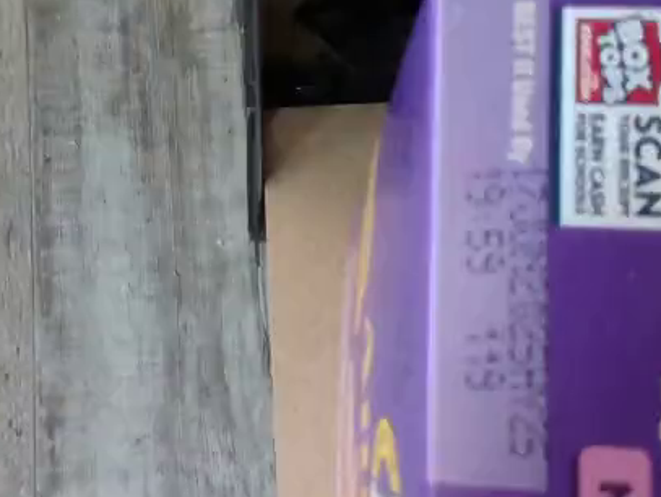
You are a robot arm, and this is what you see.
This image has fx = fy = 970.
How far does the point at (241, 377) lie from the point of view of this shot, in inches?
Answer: ~14.8 in
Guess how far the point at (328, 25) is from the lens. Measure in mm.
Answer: ~265 mm
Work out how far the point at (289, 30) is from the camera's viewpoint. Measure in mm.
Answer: ~266 mm
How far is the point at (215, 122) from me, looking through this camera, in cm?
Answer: ~39.0 cm
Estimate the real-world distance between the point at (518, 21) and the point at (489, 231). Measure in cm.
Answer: ~2.4 cm
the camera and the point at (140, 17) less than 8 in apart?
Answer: no
